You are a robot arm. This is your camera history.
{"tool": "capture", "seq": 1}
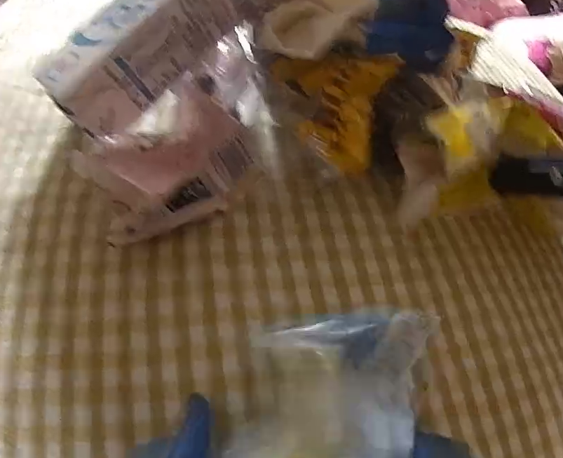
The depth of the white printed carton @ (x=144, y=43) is 5.2 in.
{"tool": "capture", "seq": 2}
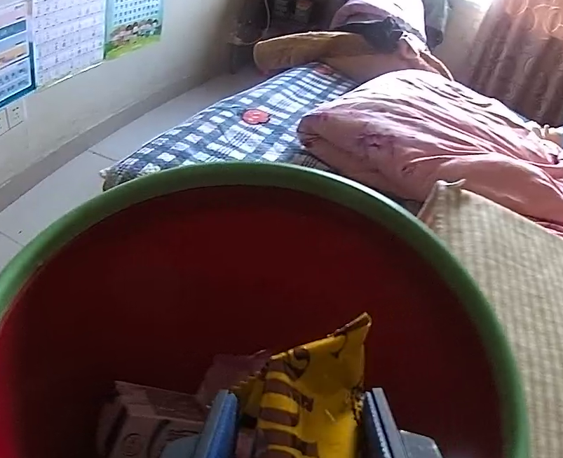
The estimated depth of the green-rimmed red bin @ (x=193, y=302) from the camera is 10.1 in.
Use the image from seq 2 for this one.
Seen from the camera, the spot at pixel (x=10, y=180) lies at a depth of 53.9 in.
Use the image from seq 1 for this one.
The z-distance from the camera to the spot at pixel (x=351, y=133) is 6.5 in.
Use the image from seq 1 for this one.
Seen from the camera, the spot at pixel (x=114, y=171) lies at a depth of 5.3 in.
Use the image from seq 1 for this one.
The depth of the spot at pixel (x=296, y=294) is 5.8 in.
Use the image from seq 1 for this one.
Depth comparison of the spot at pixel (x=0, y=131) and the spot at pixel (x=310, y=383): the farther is the spot at pixel (x=0, y=131).
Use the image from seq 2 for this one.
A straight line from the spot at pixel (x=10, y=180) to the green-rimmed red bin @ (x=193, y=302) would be 58.3 in long.
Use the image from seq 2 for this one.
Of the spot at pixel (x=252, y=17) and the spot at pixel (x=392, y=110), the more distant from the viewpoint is the spot at pixel (x=252, y=17).
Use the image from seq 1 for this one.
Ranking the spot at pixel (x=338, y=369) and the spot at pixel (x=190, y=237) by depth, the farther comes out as the spot at pixel (x=190, y=237).
